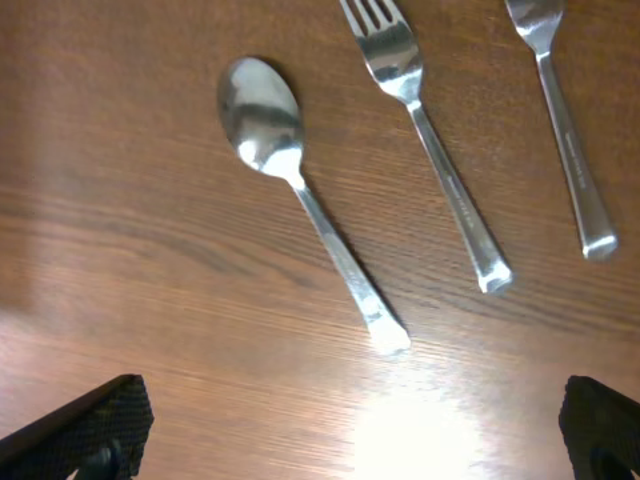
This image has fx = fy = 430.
- point (x=115, y=323) camera depth: 27.6 centimeters.
- point (x=582, y=252) depth (from camera): 23.9 centimeters.
- point (x=303, y=268) depth value: 25.6 centimeters.
- lens-to-point (x=316, y=215) distance: 24.7 centimeters.
- depth reading for point (x=327, y=67): 22.9 centimeters.
